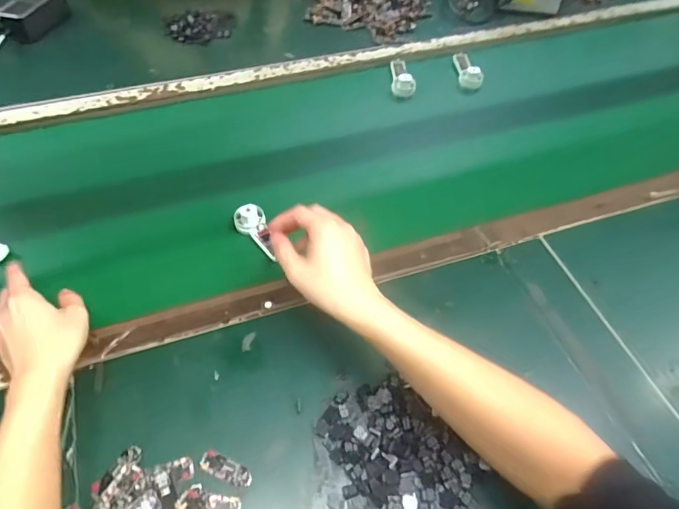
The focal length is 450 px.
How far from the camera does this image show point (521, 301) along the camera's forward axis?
21.36 inches

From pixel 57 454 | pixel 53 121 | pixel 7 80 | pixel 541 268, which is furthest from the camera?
pixel 7 80

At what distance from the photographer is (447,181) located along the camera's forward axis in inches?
28.80

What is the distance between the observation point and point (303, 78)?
2.571 ft

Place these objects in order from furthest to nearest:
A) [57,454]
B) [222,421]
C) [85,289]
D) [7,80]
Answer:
[7,80]
[85,289]
[222,421]
[57,454]

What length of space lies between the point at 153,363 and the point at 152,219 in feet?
0.605

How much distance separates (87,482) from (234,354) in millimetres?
174

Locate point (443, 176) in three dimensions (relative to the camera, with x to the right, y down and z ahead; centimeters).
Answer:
(16.3, -12.4, 72.6)

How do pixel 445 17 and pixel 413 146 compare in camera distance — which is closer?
pixel 413 146

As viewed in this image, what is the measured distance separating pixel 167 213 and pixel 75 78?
42.2 centimetres

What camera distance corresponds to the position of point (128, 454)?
414 millimetres

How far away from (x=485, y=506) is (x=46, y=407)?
1.263 feet

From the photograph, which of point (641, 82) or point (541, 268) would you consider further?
point (641, 82)

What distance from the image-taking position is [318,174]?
77.5cm

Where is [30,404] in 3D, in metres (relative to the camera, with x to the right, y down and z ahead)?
(-0.246, 0.119, 0.346)

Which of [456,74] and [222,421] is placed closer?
[222,421]

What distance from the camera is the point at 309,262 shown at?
0.426m

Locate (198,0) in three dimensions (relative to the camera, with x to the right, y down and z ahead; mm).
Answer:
(-305, -548, 959)

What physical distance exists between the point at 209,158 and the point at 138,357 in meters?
0.397

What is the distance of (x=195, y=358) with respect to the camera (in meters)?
0.475

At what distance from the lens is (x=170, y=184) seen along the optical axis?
740 millimetres

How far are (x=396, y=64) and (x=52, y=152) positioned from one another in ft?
1.916

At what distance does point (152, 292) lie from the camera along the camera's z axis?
517 mm
